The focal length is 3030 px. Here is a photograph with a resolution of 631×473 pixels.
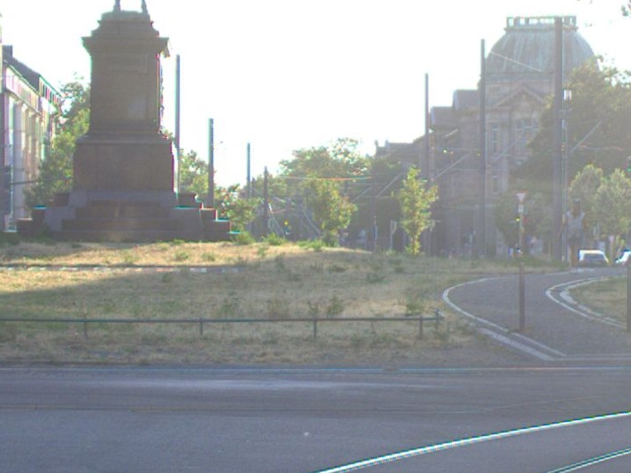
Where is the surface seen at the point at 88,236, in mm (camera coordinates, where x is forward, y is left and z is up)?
(76578, 5705, -6)

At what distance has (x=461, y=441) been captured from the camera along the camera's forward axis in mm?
23730

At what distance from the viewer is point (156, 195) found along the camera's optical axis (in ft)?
254

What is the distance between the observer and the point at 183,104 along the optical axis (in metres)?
78.9

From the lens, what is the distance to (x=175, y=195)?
257 ft

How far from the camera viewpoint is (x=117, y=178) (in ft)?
257

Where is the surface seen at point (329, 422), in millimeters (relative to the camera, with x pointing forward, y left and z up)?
(25462, -119, -1552)

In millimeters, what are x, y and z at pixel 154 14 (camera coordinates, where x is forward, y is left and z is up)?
(78995, 4178, 5716)

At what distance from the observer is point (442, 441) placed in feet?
78.1

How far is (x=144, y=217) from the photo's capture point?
76.5 meters

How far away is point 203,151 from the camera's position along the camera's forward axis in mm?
78541

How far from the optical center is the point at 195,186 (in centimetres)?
7826
